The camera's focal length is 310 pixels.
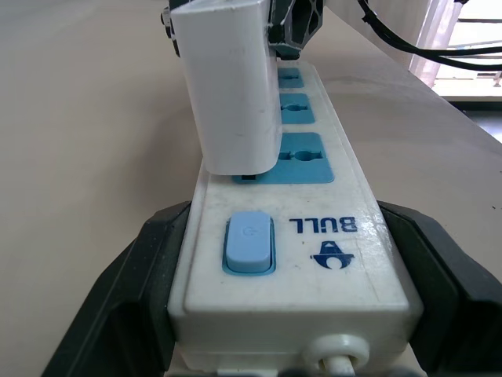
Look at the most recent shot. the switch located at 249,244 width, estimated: 0.5 inches.
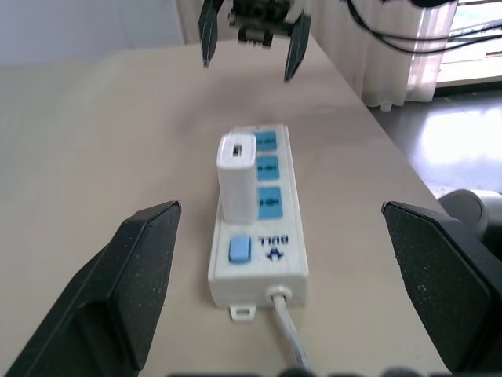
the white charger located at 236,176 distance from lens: 7.1 inches.
